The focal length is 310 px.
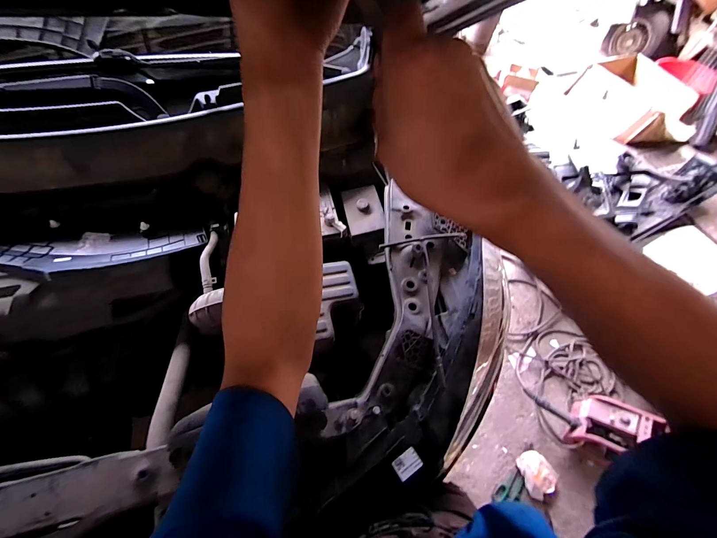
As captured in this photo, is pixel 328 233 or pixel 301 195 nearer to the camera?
pixel 301 195

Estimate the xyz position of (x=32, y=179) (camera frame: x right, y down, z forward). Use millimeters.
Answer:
(-651, -179, 619)

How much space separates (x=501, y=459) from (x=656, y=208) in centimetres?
200.8

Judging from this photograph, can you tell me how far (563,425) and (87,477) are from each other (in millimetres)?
1653

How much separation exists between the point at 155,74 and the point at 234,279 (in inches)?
30.80

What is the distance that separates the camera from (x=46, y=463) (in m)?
0.496

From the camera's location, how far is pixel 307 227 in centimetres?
24.6

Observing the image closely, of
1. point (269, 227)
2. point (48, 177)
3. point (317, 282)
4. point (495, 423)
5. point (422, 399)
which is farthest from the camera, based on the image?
point (495, 423)

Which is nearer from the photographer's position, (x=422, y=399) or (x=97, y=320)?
(x=422, y=399)

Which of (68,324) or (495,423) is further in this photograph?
(495,423)

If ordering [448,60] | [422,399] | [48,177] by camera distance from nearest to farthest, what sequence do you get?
[448,60], [422,399], [48,177]

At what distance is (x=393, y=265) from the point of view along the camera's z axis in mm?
653

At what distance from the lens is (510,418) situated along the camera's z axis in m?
1.429

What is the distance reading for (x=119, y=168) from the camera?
0.656 m

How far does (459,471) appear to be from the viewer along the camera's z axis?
1.315 metres

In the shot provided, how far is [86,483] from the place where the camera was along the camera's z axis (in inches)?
17.41

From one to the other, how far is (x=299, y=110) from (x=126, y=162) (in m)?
0.639

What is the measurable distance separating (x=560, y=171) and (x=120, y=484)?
8.581 ft

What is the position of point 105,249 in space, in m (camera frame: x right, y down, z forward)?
(-0.534, -0.042, 0.653)

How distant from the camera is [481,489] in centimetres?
127.5

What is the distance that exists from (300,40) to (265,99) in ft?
0.144

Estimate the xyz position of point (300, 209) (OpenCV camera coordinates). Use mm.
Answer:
(-45, -46, 240)

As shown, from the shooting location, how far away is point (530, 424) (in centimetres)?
142.6
